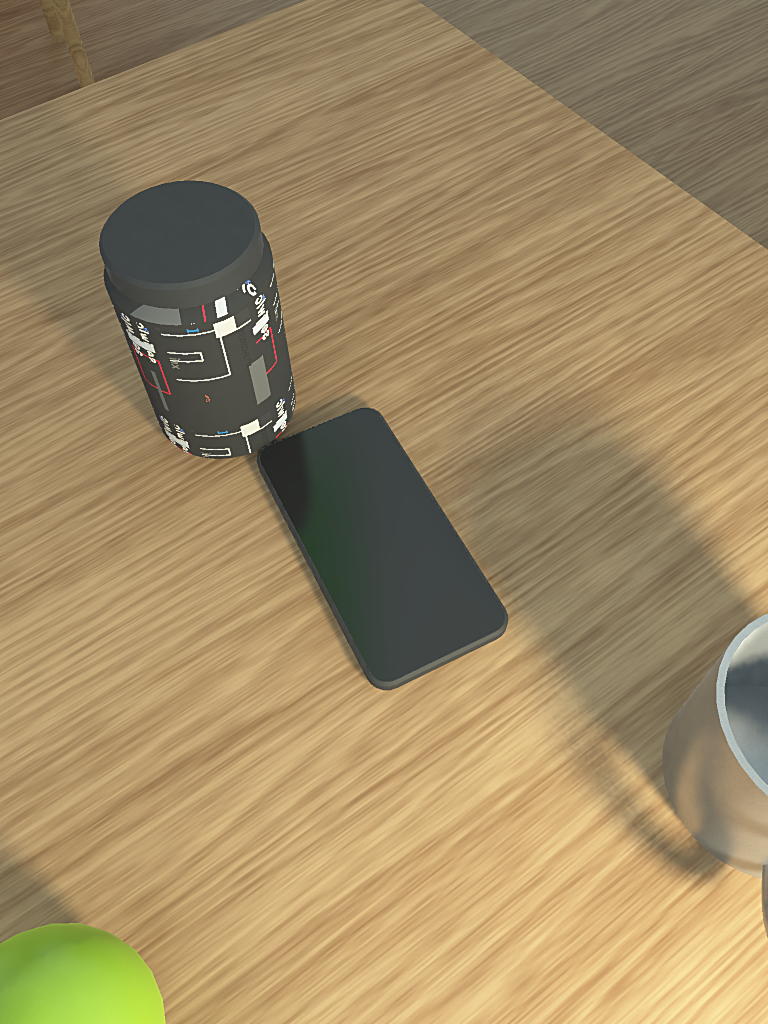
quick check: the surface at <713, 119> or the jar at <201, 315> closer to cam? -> the jar at <201, 315>
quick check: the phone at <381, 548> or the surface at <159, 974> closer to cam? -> the surface at <159, 974>
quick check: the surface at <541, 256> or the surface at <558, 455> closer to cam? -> the surface at <558, 455>
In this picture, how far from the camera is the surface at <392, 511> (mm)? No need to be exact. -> 458 millimetres
